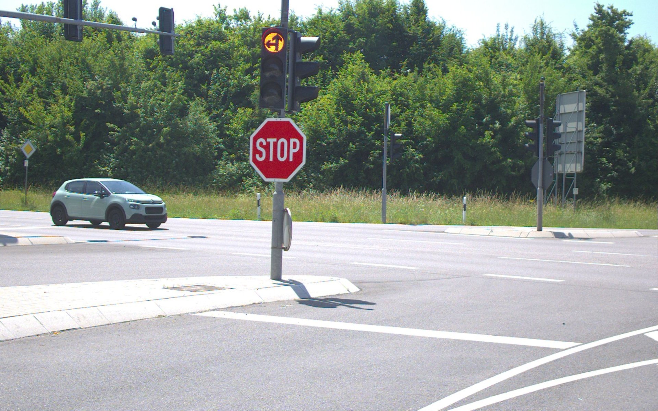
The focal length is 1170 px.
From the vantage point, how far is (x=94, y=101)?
63.0 m

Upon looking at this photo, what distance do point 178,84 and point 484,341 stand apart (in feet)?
183

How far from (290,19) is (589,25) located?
58.3ft

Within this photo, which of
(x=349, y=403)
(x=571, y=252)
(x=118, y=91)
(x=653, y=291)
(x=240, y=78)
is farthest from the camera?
(x=240, y=78)

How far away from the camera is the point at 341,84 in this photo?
215ft

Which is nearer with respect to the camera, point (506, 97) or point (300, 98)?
point (506, 97)

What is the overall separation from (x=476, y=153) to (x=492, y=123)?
321 centimetres

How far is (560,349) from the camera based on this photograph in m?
11.4

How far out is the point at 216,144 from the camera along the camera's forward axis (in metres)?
62.0

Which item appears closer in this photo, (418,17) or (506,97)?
(506,97)

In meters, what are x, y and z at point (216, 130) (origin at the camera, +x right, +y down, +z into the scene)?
(-5.94, -3.81, 63.28)

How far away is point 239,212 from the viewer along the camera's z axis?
44.6 meters

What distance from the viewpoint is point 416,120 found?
195 ft

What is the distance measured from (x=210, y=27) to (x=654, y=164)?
26584 millimetres

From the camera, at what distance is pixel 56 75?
65186mm

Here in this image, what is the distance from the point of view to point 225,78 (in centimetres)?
6537

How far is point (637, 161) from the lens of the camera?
199ft

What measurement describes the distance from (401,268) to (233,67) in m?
45.5

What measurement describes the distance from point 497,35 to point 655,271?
160 feet

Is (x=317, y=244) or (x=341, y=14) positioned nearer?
(x=317, y=244)

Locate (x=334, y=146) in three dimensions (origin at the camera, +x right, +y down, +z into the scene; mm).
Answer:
(415, -2776, 60104)

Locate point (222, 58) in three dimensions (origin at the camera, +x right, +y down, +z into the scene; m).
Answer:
(-5.92, -8.09, 66.93)

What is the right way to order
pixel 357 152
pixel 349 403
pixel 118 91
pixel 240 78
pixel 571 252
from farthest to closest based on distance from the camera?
pixel 240 78
pixel 118 91
pixel 357 152
pixel 571 252
pixel 349 403
